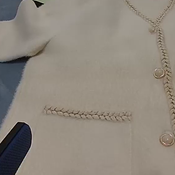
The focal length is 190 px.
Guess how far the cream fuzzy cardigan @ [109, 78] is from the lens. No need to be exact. 14 inches
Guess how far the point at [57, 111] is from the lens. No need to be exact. 13 inches
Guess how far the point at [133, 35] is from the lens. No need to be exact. 16 inches
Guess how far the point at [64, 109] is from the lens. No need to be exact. 13 inches
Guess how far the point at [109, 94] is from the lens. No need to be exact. 13 inches
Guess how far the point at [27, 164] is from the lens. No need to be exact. 10 inches
